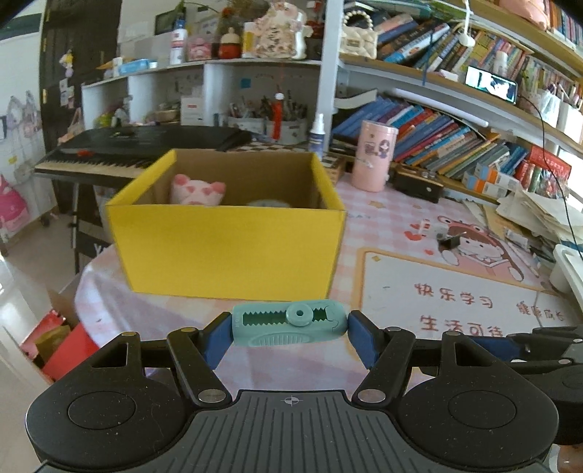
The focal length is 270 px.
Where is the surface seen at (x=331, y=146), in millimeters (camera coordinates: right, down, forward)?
(107, -294, 726)

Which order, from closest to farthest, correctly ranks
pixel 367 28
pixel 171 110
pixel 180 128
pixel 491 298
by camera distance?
1. pixel 491 298
2. pixel 367 28
3. pixel 180 128
4. pixel 171 110

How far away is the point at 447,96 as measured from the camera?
0.64 metres

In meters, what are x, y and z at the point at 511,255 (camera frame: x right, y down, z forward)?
(0.471, 0.009, 0.449)

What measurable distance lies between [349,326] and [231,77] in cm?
104.0

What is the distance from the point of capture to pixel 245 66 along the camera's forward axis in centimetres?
87.8

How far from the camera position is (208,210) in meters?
0.23

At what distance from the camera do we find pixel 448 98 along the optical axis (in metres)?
0.64

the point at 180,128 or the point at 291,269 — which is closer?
the point at 291,269

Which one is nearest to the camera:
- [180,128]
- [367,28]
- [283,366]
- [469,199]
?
[283,366]

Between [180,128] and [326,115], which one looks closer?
[326,115]

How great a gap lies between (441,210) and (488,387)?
0.62m

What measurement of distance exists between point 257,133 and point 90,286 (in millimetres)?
736

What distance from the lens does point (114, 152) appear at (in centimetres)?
69.1

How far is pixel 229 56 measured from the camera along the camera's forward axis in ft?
2.19

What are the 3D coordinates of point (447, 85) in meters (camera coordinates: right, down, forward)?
(0.401, -0.431, 0.526)

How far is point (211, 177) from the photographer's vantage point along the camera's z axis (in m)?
0.42

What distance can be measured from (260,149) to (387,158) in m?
0.32

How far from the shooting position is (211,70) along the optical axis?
727 mm

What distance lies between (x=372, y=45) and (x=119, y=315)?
0.80 meters

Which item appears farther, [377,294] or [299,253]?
[377,294]

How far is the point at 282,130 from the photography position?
2.728 ft

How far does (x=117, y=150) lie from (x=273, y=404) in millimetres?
928
